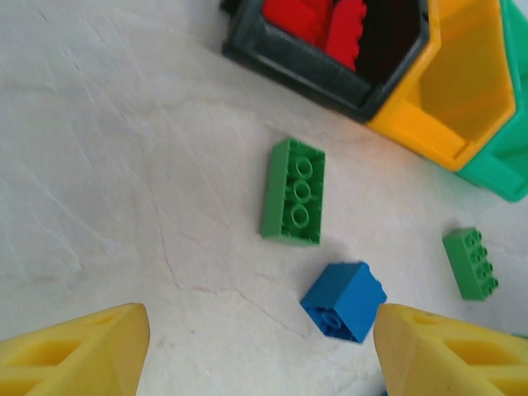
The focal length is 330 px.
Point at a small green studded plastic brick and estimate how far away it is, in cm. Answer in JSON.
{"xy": [295, 175], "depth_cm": 20.5}
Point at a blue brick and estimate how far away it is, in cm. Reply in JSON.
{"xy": [343, 300], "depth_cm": 19.1}
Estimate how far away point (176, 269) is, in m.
0.173
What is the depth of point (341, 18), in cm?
23.3
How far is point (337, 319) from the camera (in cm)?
19.4
